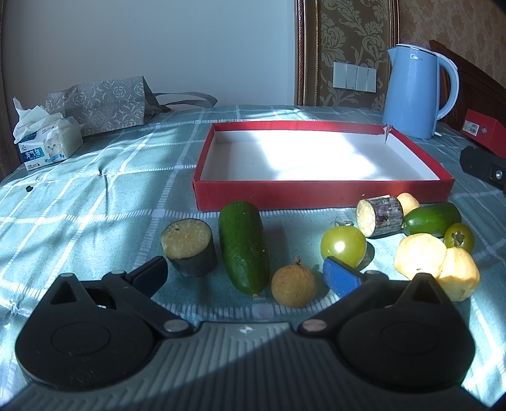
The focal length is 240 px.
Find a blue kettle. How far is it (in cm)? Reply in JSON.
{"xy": [411, 101], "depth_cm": 42.7}
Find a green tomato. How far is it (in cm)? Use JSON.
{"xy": [345, 243], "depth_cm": 15.1}
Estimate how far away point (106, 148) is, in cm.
39.7
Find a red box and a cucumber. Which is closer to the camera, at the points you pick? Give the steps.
Red box: pixel (269, 164), depth ≈ 29.9 cm
Cucumber: pixel (239, 223), depth ≈ 16.2 cm
Comparison: 16.2 < 29.9
Closer to the camera: cucumber
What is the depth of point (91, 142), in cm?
44.7
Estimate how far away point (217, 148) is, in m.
0.353
